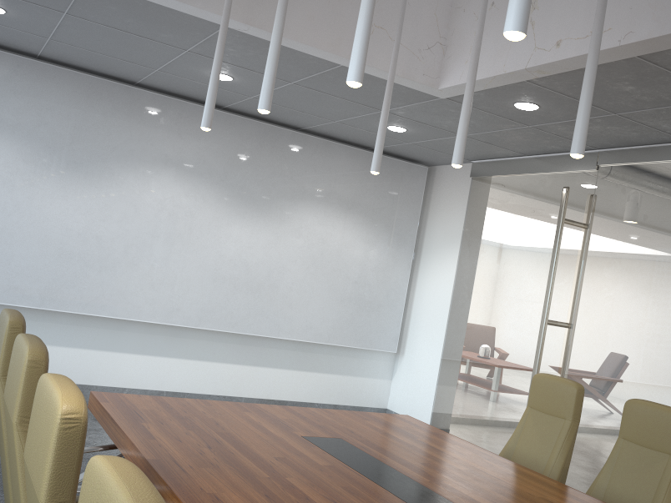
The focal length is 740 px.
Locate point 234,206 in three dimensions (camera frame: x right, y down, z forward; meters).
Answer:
(-1.15, -0.52, 8.51)

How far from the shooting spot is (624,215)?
694cm

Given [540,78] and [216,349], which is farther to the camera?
[216,349]

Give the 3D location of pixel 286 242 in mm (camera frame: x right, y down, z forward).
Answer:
(-583, -109, 8839)

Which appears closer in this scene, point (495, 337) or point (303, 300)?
point (495, 337)

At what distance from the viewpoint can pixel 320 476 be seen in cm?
340

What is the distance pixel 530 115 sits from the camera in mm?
6494

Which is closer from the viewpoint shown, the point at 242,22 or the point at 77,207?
the point at 242,22

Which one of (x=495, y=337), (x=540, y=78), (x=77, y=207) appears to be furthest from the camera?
(x=495, y=337)

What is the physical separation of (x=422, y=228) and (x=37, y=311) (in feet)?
16.0

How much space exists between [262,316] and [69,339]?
2149mm

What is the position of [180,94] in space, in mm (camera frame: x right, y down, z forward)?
(-1704, -1727, 8170)

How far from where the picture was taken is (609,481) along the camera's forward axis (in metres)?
4.40

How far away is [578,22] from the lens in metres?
4.83

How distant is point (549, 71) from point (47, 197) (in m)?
5.08

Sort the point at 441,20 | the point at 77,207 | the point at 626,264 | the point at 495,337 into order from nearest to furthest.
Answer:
the point at 441,20
the point at 626,264
the point at 77,207
the point at 495,337

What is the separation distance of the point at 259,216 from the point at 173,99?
64.1 inches

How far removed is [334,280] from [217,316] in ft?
5.09

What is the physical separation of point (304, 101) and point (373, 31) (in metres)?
1.76

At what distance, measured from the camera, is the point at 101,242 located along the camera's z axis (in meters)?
7.83

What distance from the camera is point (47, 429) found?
6.16 ft

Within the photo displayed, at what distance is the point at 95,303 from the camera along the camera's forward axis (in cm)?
783

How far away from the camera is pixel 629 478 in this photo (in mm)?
4300
